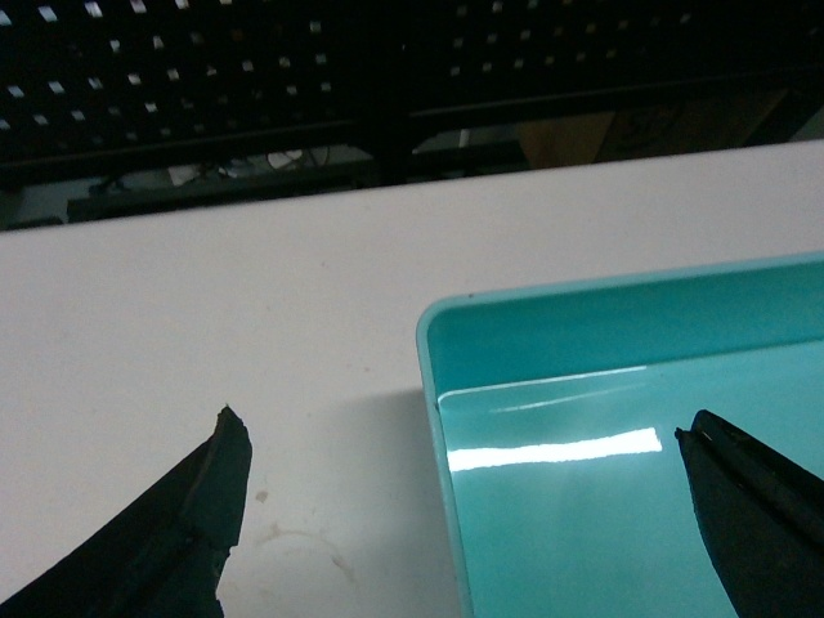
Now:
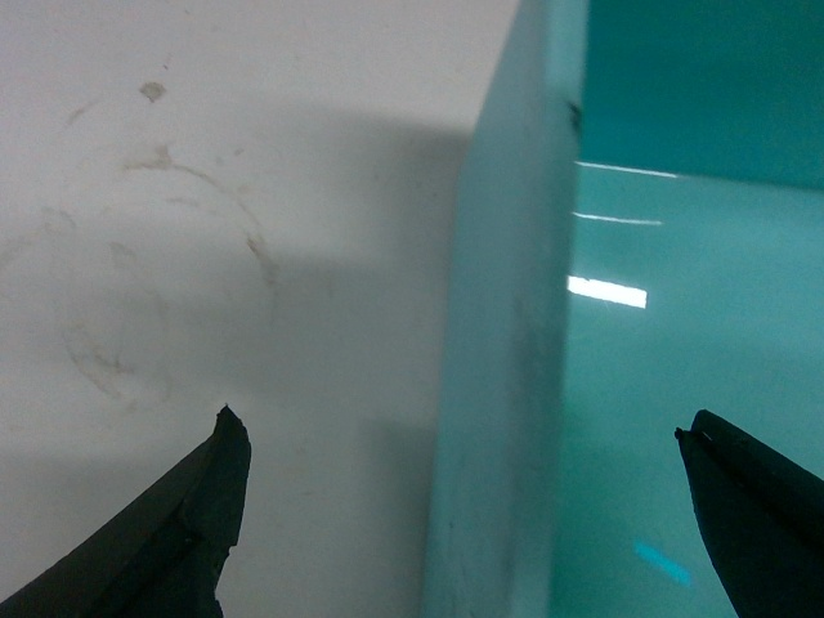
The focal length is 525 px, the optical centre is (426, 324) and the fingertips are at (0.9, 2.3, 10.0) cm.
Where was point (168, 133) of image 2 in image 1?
[274, 516]
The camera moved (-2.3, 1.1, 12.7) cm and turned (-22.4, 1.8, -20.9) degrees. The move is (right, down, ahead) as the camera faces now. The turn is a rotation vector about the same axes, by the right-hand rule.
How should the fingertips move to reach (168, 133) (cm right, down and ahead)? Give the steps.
Match in image 1: (274, 516)
Lens distortion: small
With the camera's turn undone = (274, 516) rotated by (22.4, -1.8, 20.9) degrees = (242, 241)
Shift in y = 241 − 133 = 108 px
Pixels from centre = 241 − 324 = -83 px
Depth = (focal length × move down − pixels from centre × move ahead) / shift = (525 × 1.1 − (-83) × 12.7) / 108 = (577.5 − (-1054.1)) / 108 = 1631.6 / 108 = 15.1 cm
Right of the camera = (x − centre x) × depth / focal length = (168 − 426) × 15.1 / 525 = -7.4 cm
Down from the camera = (y − centre y) × depth / focal length = (133 − 324) × 15.1 / 525 = -5.5 cm
From the fingertips = (right, down, depth) − fingertips = (-7.4, -5.5, 15.1) − (0.9, 2.3, 10.0) = (-8.3, -7.8, 5.1) cm
Would the fingertips close on that exact spot? no
